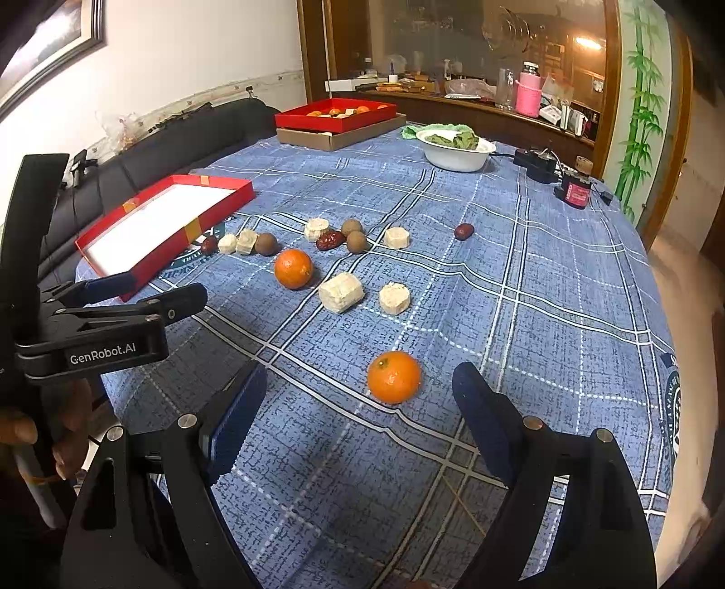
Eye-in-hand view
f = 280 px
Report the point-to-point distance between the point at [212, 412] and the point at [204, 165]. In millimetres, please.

Close to 1451 millimetres.

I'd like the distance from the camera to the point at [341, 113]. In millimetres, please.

578 millimetres, roughly.

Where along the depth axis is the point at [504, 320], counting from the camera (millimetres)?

Roughly 212 millimetres from the viewpoint.

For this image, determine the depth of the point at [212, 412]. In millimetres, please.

Around 73 millimetres.

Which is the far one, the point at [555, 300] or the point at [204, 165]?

The point at [204, 165] is further.

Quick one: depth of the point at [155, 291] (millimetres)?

Roughly 262 millimetres from the viewpoint.

